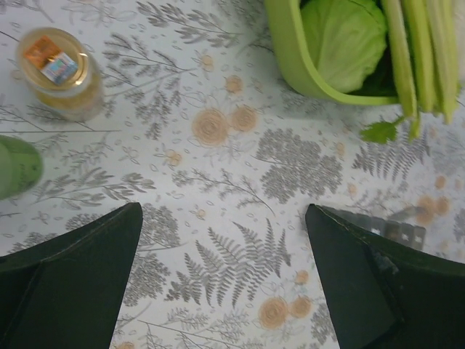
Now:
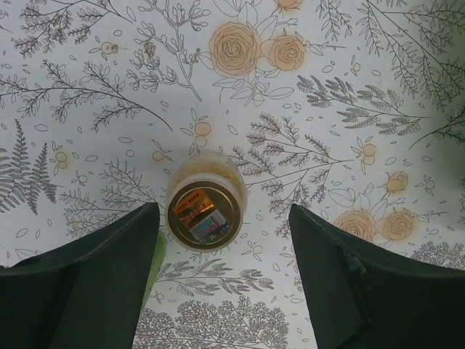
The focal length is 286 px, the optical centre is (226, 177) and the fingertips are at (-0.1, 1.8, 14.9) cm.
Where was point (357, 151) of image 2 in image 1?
[197, 61]
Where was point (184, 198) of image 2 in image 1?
[32, 44]
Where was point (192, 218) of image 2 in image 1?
[42, 61]
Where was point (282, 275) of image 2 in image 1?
[161, 175]
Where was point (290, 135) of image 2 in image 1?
[141, 51]
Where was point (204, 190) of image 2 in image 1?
[50, 37]
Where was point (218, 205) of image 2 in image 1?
[64, 49]
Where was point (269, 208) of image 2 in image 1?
[135, 114]
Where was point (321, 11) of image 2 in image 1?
out of view
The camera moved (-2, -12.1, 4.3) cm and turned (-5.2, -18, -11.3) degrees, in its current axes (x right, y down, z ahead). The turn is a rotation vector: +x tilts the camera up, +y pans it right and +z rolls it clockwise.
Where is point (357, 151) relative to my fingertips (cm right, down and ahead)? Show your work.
In image 1: (197, 61)
Lens distortion: small
Without the rotation = (197, 61) rotated by (5.2, 18, 11.3) degrees = (316, 31)
Parallax in y = 31 - 151 = -120 px
Pixels from centre = 31 - 177 = -146 px
Depth = (focal length * move down - pixels from centre * move ahead) / parallax = (286 * (-12.1) - (-146) * 4.3) / (-120) = (-3460.6 - (-627.8)) / (-120) = -2832.8 / (-120) = 23.6 cm
Right of the camera = (x - centre x) * depth / focal length = (357 - 226) * 23.6 / 286 = 10.8 cm
Down from the camera = (y - centre y) * depth / focal length = (151 - 177) * 23.6 / 286 = -2.1 cm
From the fingertips = (right, down, depth) - fingertips = (10.8, -2.1, 23.6) - (-0.1, 1.8, 14.9) = (10.9, -3.9, 8.7) cm
Between the fingers? no
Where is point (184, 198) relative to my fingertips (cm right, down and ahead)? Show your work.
In image 1: (32, 44)
Lens distortion: small
Without the rotation = (32, 44) rotated by (5.2, 18, 11.3) degrees = (165, 6)
Parallax in y = 6 - 198 = -192 px
Pixels from centre = 6 - 177 = -171 px
Depth = (focal length * move down - pixels from centre * move ahead) / parallax = (286 * (-12.1) - (-171) * 4.3) / (-192) = (-3460.6 - (-735.3)) / (-192) = -2725.3 / (-192) = 14.2 cm
Right of the camera = (x - centre x) * depth / focal length = (184 - 226) * 14.2 / 286 = -2.1 cm
Down from the camera = (y - centre y) * depth / focal length = (198 - 177) * 14.2 / 286 = 1.0 cm
From the fingertips = (right, down, depth) - fingertips = (-2.1, 1.0, 14.2) - (-0.1, 1.8, 14.9) = (-2.0, -0.8, -0.7) cm
Between the fingers? maybe
